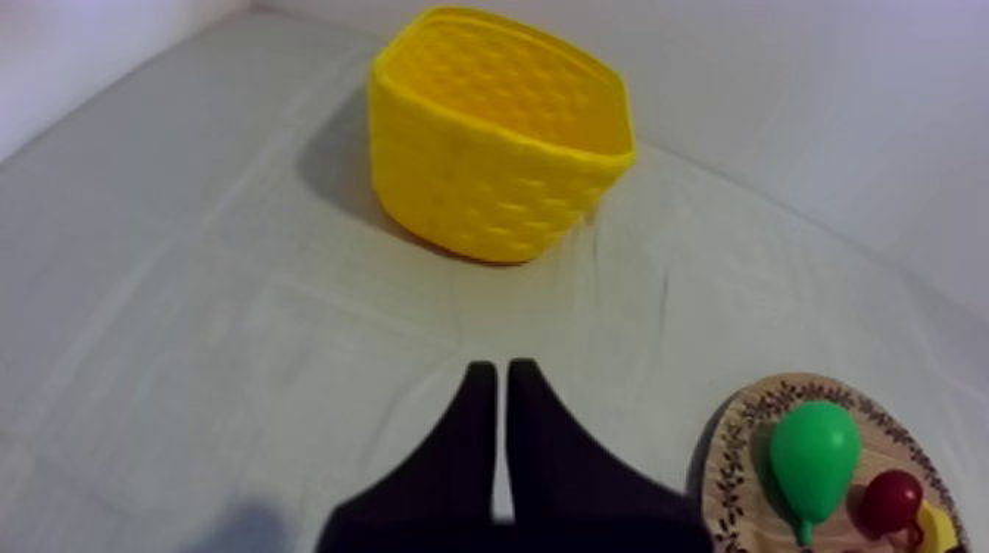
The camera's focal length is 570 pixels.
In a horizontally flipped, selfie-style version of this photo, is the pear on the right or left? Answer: left
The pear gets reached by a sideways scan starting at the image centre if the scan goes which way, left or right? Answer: right
